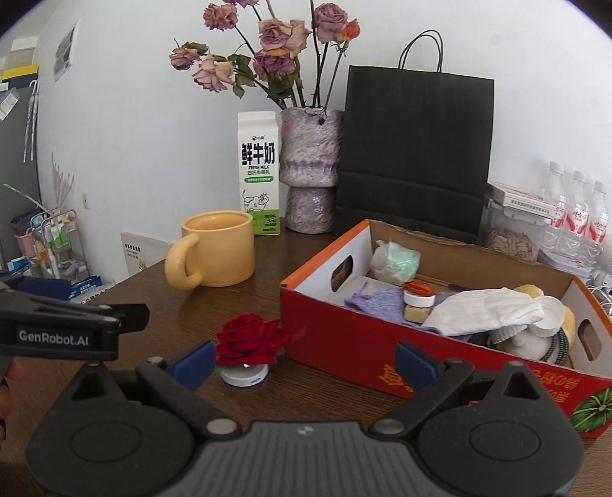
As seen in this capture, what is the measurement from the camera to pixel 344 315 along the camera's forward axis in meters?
0.19

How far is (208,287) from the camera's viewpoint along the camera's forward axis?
1.149ft

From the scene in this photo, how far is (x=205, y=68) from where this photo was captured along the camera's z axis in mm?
356

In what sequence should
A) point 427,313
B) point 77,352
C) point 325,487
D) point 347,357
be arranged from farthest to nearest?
point 427,313, point 347,357, point 77,352, point 325,487

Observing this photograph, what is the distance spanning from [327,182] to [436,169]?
193 mm

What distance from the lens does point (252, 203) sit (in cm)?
50.0

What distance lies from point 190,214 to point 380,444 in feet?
2.90

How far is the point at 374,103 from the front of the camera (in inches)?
15.85

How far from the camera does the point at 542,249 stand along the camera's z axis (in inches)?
15.00

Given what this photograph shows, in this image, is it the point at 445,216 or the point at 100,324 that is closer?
the point at 100,324

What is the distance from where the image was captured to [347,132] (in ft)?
1.44

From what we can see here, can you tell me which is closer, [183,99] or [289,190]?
[289,190]

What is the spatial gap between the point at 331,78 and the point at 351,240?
1.309ft

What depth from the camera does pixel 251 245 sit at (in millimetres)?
363

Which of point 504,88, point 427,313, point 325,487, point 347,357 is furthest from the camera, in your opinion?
point 504,88

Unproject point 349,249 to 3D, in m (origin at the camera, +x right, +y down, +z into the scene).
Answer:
(0.049, -0.031, 0.325)

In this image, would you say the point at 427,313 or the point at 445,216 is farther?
the point at 445,216

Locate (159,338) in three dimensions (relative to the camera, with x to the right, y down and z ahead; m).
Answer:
(-0.148, 0.063, 0.255)

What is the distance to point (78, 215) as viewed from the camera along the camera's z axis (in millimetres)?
1203

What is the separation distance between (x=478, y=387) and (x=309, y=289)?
0.18 m

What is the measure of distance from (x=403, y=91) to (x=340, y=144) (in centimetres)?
15.4

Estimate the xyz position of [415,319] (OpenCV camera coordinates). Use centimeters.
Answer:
(9.7, 3.9, 24.0)

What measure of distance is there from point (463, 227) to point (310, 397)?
14.65 inches
